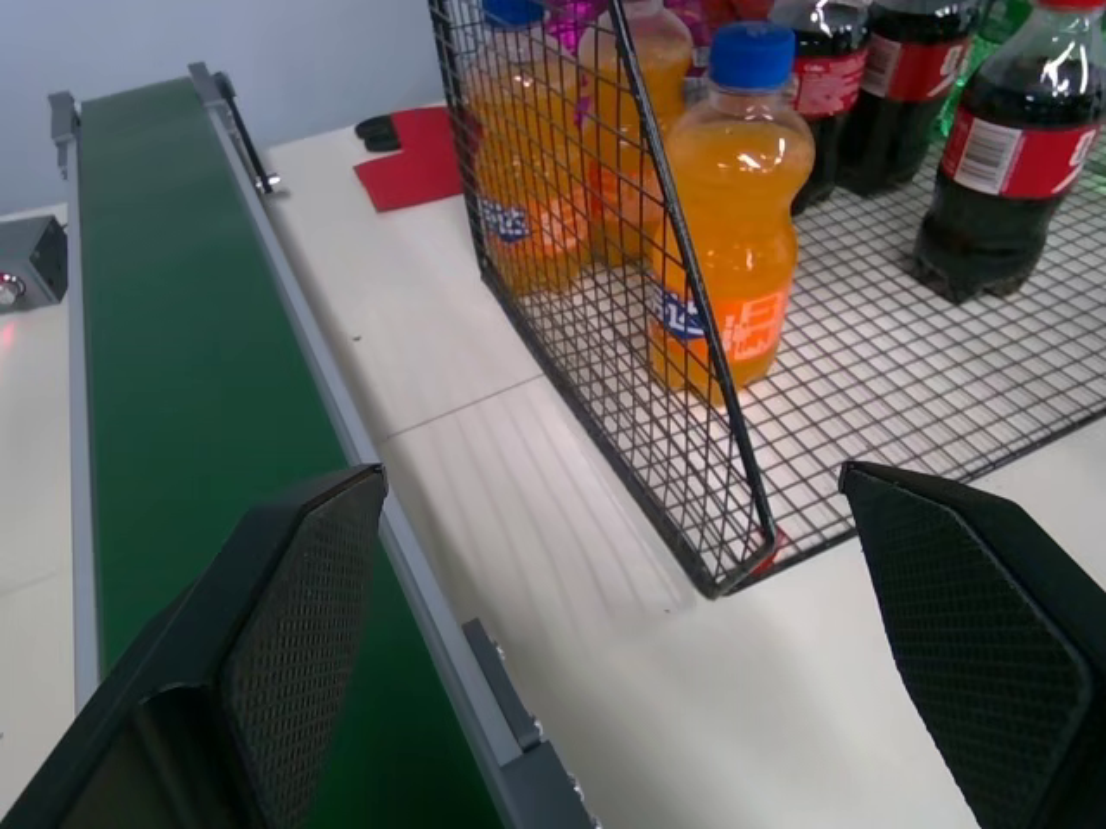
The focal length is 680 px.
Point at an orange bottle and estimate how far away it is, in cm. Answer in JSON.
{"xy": [738, 151], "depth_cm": 24.5}
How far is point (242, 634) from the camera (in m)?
0.06
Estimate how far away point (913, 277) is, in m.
0.38
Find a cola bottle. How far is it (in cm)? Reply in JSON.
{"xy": [1023, 137], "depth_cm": 29.7}
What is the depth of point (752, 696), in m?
0.23
